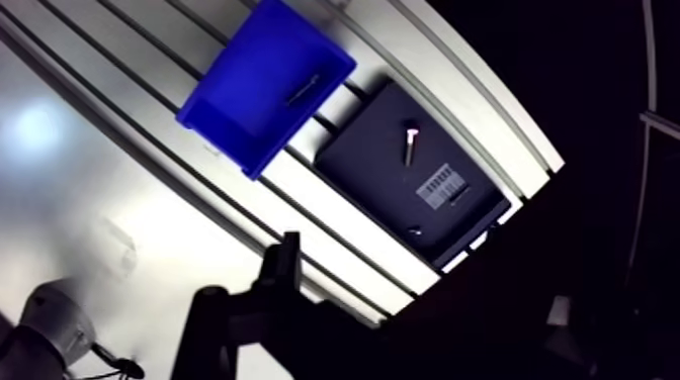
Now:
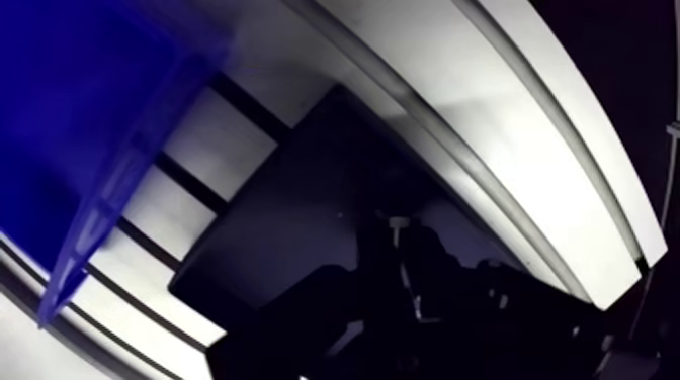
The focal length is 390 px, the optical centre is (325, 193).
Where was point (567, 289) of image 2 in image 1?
[502, 180]
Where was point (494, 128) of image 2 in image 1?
[453, 96]
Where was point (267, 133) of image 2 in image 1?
[358, 98]
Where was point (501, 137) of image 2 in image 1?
[456, 100]
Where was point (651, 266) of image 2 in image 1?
[555, 173]
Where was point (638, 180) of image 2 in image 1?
[533, 121]
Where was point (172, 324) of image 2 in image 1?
[294, 203]
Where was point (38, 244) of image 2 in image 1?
[235, 150]
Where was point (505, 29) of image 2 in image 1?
[456, 54]
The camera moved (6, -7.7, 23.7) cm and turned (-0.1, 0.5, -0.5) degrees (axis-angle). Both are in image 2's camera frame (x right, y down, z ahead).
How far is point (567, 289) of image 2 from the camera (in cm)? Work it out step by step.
Match in image 1: (502, 180)
Lens distortion: too large to triangulate
Estimated depth ≈ 21.0 cm
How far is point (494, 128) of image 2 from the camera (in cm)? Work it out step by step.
Match in image 1: (453, 96)
Lens distortion: too large to triangulate
Estimated depth ≈ 16.8 cm
